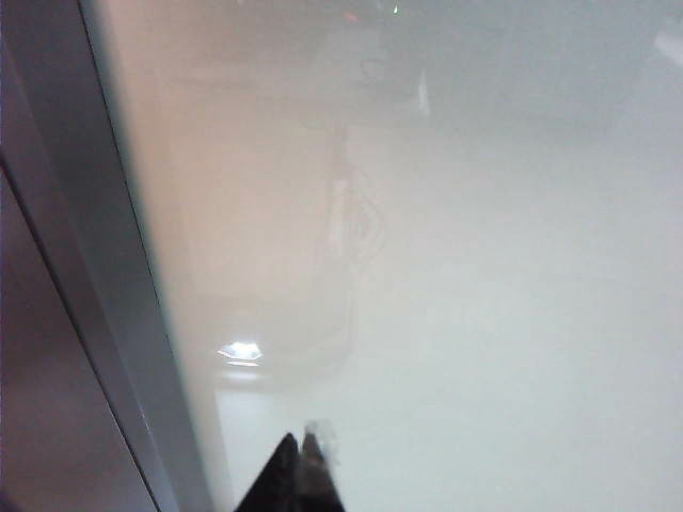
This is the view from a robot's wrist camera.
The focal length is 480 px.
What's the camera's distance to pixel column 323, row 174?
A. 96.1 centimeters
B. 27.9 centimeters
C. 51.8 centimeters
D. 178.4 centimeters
B
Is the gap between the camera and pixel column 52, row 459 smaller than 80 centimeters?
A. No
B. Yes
B
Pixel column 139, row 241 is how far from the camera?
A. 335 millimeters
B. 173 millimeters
A
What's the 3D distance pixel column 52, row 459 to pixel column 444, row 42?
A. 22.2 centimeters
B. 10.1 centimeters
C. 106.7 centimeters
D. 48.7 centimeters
D
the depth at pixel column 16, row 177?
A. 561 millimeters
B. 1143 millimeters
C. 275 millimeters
C
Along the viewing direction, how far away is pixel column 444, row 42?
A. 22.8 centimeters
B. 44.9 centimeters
A
